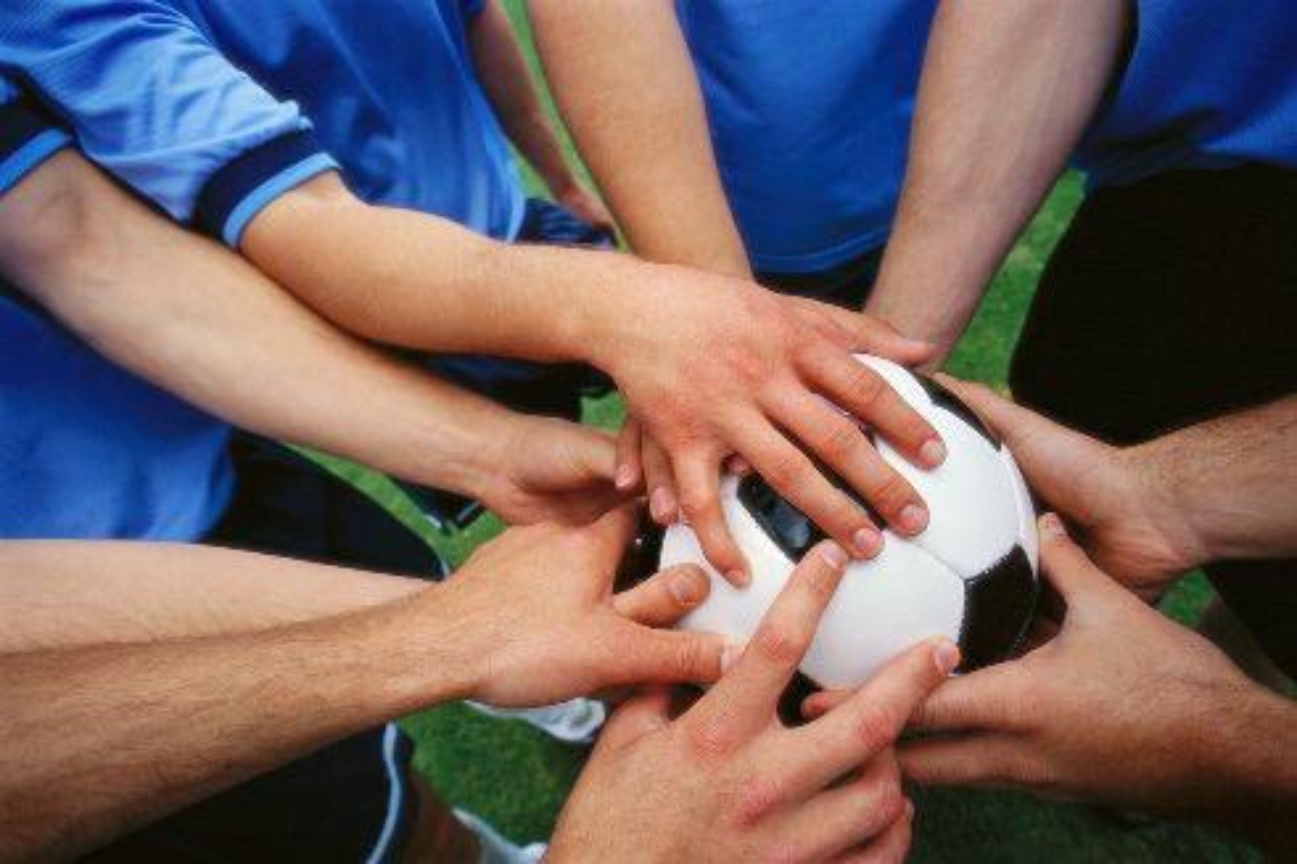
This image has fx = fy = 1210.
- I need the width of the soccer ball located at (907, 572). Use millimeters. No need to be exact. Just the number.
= 215
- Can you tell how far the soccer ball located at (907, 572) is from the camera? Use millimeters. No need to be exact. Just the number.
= 650
